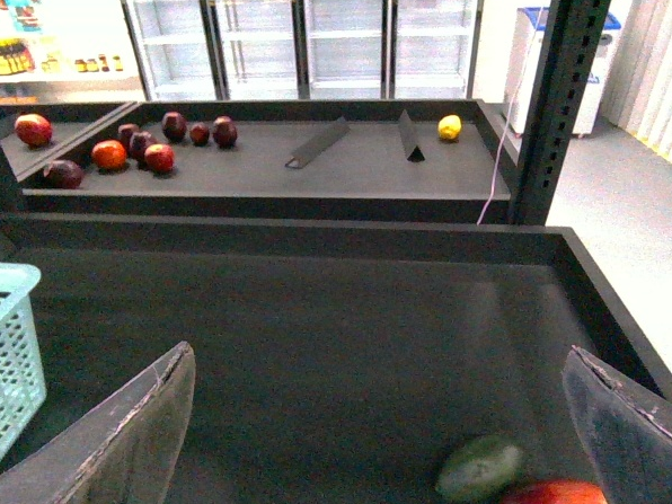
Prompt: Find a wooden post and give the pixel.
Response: I can't answer that: there isn't a wooden post in the photo.

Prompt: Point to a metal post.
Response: (556, 98)

